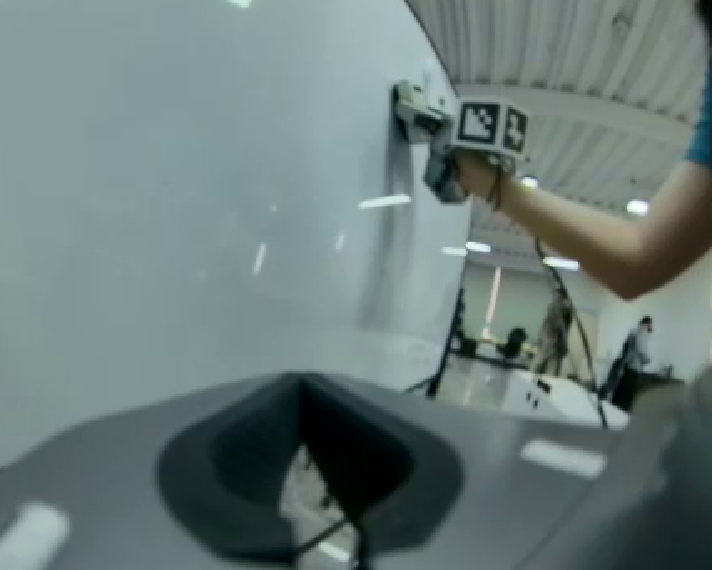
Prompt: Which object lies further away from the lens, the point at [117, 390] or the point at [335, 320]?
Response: The point at [335, 320].

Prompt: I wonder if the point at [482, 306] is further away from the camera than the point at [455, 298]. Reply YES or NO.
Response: YES.

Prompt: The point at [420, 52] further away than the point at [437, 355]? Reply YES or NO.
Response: NO.

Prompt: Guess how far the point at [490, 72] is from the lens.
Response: About 61.7 inches.

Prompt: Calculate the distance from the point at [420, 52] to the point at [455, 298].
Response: About 29.3 inches.

